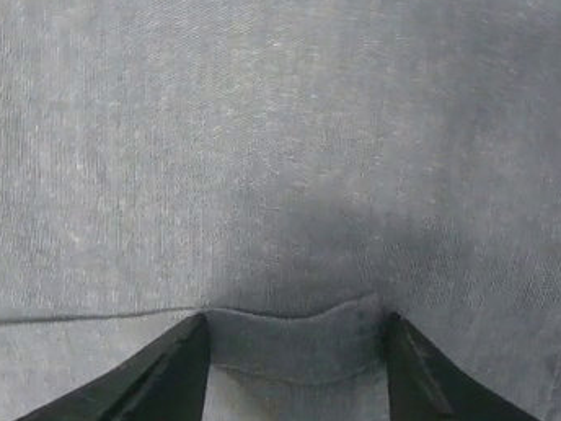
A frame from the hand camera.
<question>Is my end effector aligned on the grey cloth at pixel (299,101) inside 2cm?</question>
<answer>No.</answer>
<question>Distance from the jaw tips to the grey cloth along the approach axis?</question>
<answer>~2.4cm.</answer>
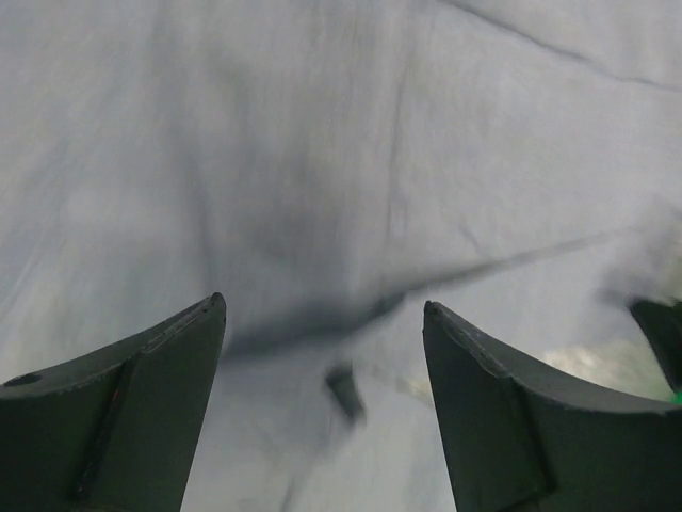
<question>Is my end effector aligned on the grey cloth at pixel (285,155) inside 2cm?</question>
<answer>No.</answer>
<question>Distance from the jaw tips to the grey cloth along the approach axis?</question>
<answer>~12.1cm.</answer>
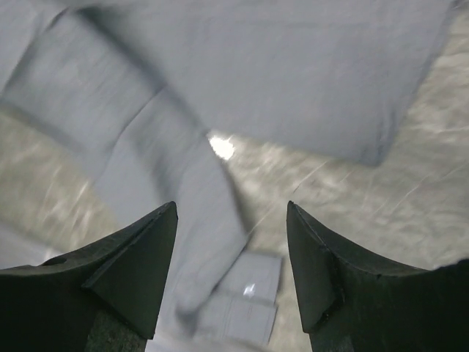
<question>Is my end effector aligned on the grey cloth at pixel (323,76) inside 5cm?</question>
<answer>No.</answer>
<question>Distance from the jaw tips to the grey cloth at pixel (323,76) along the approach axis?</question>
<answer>~12.9cm.</answer>
